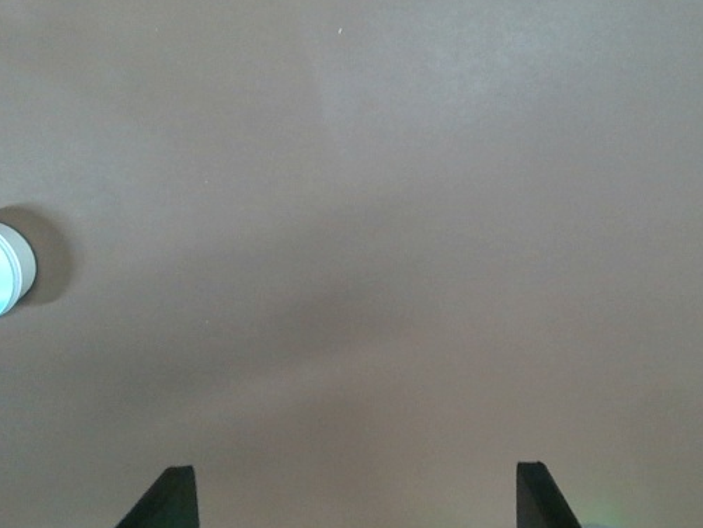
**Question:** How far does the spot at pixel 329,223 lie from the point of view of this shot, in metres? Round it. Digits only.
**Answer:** 0.64

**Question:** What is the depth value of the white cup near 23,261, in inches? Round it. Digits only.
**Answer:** 25

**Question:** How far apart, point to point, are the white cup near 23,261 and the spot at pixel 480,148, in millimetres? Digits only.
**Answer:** 529

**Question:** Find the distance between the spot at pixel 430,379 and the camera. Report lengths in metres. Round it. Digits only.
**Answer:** 0.67

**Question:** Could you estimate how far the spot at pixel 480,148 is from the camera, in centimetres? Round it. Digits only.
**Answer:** 60

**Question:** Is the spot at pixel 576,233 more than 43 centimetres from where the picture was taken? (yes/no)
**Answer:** Yes.

